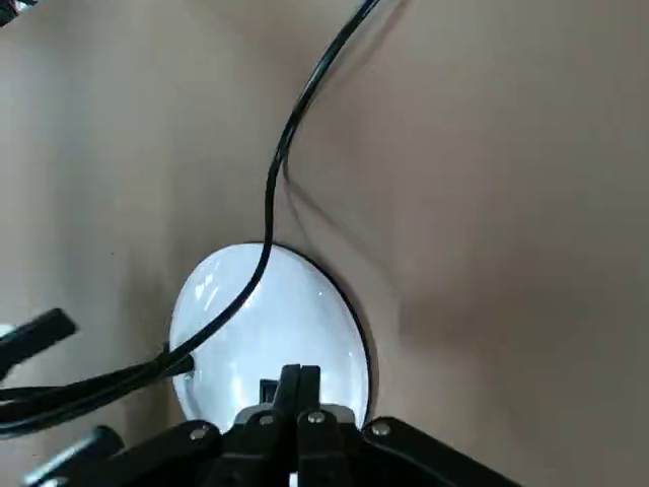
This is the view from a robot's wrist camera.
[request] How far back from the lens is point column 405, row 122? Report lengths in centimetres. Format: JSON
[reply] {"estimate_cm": 18.3}
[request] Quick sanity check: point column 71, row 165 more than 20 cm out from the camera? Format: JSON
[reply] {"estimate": true}
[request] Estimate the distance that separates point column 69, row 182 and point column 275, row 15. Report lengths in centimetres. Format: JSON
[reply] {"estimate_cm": 23.6}
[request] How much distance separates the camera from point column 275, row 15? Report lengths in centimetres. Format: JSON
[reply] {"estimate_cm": 22.0}
